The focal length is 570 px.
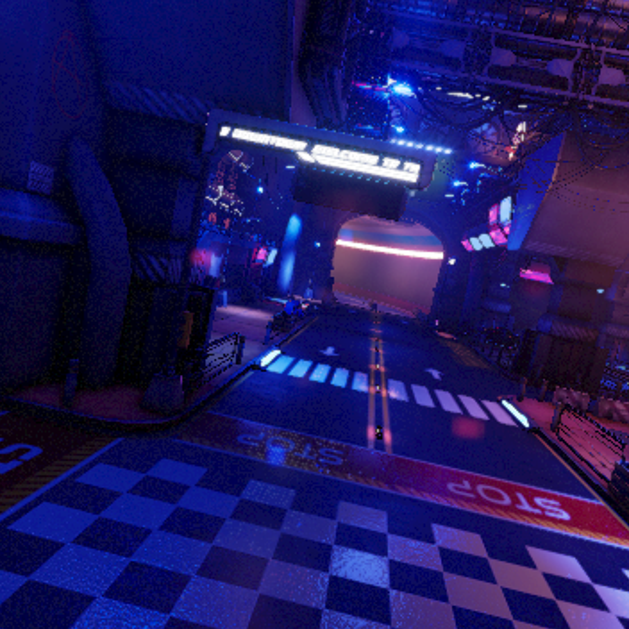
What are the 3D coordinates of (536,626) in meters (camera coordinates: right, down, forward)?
(3.24, 4.55, 8.19)

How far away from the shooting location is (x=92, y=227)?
14.1m

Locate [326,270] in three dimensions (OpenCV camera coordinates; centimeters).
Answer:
(128, -478, 6357)

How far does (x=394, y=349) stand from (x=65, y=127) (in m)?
25.7

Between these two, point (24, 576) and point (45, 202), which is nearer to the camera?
point (24, 576)

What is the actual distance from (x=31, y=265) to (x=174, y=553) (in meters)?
7.84

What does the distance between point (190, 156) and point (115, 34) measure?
3.34 meters

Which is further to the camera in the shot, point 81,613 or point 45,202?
point 45,202

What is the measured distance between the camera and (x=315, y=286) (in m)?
63.8

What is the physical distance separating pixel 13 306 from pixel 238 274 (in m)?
30.5

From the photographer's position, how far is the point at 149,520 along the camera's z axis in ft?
29.3

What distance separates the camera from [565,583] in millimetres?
9676

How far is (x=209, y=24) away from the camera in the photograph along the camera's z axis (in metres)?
13.3

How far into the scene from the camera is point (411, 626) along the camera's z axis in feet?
24.9

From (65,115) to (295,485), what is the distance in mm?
10157

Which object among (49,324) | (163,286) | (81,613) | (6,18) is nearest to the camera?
(81,613)

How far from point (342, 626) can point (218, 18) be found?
12.5 metres

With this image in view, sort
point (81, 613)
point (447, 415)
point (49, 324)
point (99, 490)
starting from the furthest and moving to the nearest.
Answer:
1. point (447, 415)
2. point (49, 324)
3. point (99, 490)
4. point (81, 613)

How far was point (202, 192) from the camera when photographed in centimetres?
1360

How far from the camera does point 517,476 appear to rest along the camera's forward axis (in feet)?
49.6

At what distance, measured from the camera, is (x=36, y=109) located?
12.7 m

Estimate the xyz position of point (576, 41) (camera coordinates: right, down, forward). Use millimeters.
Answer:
(12059, -12521, 26684)

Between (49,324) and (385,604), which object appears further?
(49,324)
